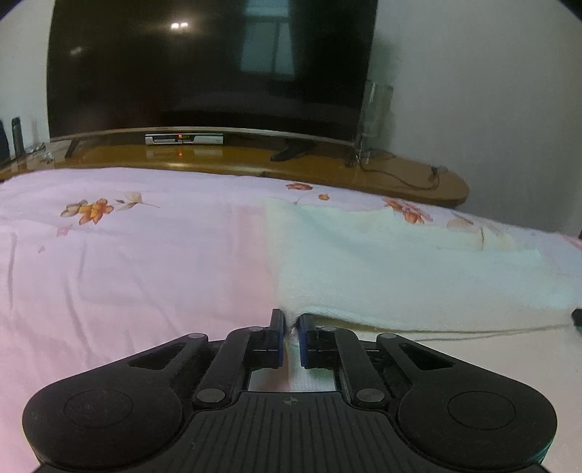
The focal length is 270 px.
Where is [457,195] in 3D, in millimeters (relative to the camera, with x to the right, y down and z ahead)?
(519, -173, 724)

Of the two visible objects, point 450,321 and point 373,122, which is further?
point 373,122

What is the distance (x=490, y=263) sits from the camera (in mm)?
224

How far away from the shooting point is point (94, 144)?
2.487 ft

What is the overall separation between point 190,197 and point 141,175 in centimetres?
11.4

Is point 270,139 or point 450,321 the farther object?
point 270,139

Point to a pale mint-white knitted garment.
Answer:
[400,269]

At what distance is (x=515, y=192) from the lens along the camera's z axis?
3.088 ft

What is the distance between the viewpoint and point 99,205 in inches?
9.47

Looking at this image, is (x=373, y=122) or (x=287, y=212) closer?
(x=287, y=212)

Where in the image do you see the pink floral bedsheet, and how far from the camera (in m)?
(127, 262), 0.174 m

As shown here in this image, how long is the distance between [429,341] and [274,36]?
771 millimetres

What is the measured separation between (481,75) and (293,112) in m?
0.815

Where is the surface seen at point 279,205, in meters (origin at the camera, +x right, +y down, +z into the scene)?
(-0.011, -0.044, 0.262)

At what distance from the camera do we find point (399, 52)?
733mm

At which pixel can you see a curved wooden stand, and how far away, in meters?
(400, 175), 0.761 meters

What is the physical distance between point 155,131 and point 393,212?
76.3 centimetres

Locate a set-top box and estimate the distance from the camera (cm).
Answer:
(184,139), 74.0 cm

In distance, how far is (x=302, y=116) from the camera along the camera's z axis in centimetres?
69.6

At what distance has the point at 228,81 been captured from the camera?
2.101 ft

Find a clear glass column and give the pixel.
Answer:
(375, 116)

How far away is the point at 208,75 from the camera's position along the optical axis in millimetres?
627

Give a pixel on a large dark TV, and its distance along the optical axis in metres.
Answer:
[211, 66], 0.610 metres
